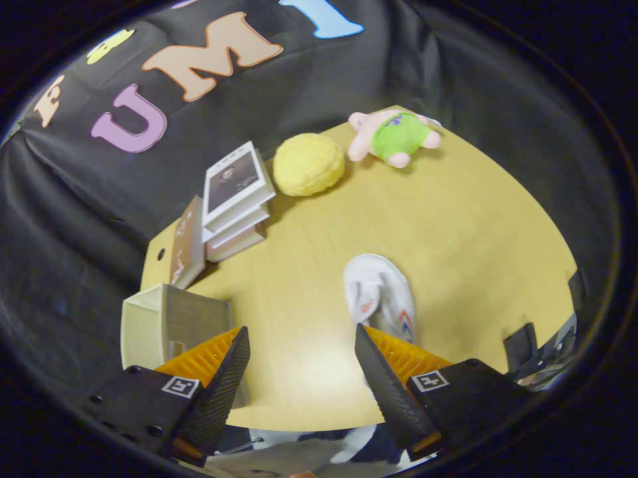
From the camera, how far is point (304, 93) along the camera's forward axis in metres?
0.551

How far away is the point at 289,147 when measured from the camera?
0.442m

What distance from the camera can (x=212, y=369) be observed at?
0.256ft

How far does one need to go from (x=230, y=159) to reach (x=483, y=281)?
646 mm

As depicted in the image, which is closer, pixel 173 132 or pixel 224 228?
pixel 224 228

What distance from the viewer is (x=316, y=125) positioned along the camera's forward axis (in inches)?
26.24

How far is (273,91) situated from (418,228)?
0.625m

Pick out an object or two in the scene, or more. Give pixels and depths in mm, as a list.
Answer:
- yellow knitted ball (309,163): 400 mm
- bench (470,218): 317 mm

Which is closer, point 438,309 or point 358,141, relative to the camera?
point 438,309

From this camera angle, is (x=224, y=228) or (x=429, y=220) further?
(x=224, y=228)

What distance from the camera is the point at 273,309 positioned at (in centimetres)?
36.5

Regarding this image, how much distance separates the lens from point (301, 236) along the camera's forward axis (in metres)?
0.433

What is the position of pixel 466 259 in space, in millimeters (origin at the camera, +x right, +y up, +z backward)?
(235, -35, -287)

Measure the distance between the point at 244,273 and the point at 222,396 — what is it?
38.7 cm

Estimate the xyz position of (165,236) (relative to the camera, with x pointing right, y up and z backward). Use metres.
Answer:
(-0.612, 0.018, -0.718)

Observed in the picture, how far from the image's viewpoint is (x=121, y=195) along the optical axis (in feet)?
2.047

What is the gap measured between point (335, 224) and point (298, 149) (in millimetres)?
194

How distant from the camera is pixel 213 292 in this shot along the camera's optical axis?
0.444m
